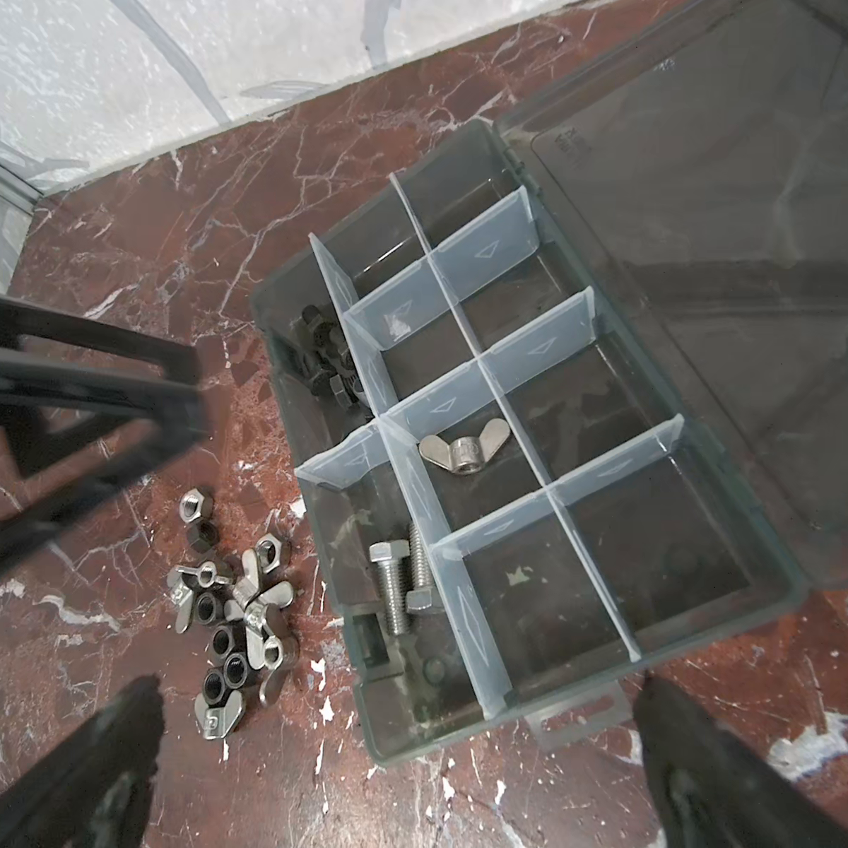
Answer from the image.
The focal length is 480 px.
Q: Suppose you stand behind the camera facing the same way. Which shoulder, right or left, is the lid farther from?
A: left
Q: To wedge a folded napkin into the gap between the black nut near (201, 537) and the screw near (385, 552), which side of the black nut near (201, 537) should it go against, from the camera's view: right or left?
A: right
Q: Does the black nut near (201, 537) sit sideways between the screw near (385, 552) and the image's left edge?
A: yes
Q: Does a band rising from the image's bottom edge touch the black nut near (201, 537) before it touches the lid?
A: yes
Q: If this photo were turned upside down, which would then appear lower in it: the black nut near (201, 537) or the lid?
A: the lid
Q: If you had to nudge the lid out of the gripper's reach, which direction, left or right, in the camera frame would you nudge it?
A: right
